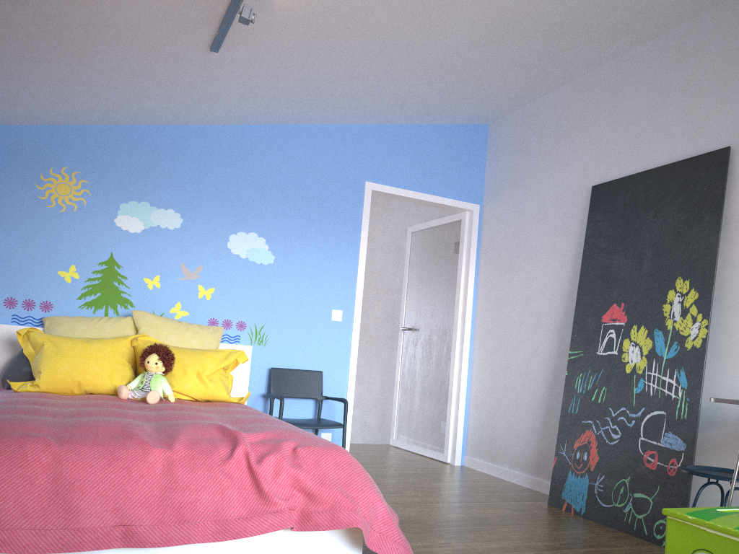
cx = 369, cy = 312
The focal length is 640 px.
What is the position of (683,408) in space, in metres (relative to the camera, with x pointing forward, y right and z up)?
(3.16, 1.55, -0.48)

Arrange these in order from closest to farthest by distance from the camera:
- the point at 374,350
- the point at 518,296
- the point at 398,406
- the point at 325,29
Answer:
the point at 325,29
the point at 518,296
the point at 398,406
the point at 374,350

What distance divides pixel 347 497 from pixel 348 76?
8.38ft

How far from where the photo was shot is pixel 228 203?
4.43 m

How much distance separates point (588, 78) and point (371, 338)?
363 centimetres

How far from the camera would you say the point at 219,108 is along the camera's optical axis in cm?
408

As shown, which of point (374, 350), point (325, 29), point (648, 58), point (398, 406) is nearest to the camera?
point (325, 29)

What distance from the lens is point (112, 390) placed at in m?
3.42

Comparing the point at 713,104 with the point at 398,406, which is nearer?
the point at 713,104

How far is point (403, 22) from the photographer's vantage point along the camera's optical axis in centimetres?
313

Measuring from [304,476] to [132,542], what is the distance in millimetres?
603

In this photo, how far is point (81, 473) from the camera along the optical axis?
2.06m

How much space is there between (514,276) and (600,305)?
105 cm

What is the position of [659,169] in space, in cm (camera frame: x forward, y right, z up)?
(361, 164, 81)

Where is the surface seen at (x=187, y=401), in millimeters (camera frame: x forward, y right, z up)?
(3504, -999, -490)

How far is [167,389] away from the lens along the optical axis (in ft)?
11.2

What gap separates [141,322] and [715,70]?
139 inches

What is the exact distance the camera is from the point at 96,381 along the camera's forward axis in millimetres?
3390

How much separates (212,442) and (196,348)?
1.51 m

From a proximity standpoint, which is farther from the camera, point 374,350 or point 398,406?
point 374,350

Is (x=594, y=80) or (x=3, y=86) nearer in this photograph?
(x=3, y=86)

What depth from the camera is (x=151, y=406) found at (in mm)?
3115

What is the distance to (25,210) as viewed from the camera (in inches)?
154
